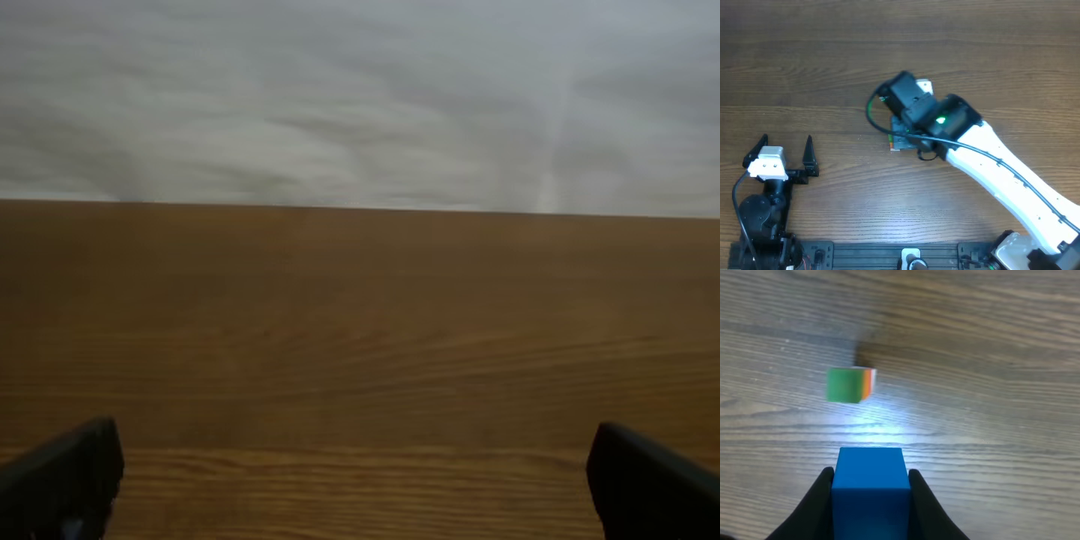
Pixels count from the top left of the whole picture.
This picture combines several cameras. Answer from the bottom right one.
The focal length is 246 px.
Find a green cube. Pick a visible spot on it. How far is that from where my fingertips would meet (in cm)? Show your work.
Where the fingertips would meet: pixel (868, 483), depth ≈ 9.9 cm
Green cube: pixel (847, 385), depth ≈ 18.5 cm
Ahead = object depth - fingertip depth = 18.5 - 9.9 = 8.6 cm
Right of the fingertips ≈ -1.5 cm
Down from the fingertips ≈ -4.7 cm
Total distance = √(ahead² + right² + down²) = √(8.6² + (-1.5)² + (-4.7)²) = 9.9 cm
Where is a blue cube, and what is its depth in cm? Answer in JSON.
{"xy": [870, 487], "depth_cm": 7.9}
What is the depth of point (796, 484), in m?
0.321
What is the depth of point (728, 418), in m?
0.313
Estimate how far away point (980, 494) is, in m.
0.299
